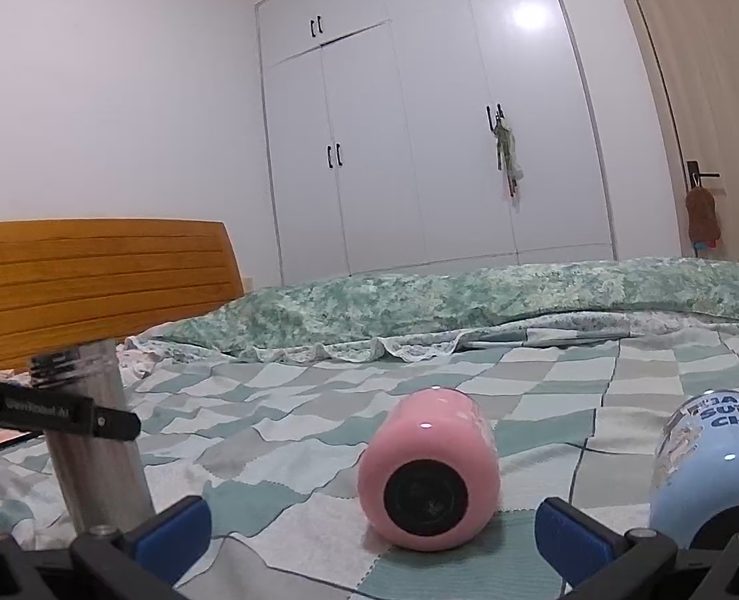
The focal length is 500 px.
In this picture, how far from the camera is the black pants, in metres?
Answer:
Not visible.
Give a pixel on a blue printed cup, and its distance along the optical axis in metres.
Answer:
(733, 483), 0.14 metres
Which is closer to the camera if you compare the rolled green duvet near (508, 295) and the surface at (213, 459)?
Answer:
The surface at (213, 459).
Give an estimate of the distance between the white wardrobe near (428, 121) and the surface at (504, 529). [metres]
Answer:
2.29 metres.
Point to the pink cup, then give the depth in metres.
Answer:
(431, 469), 0.24 metres
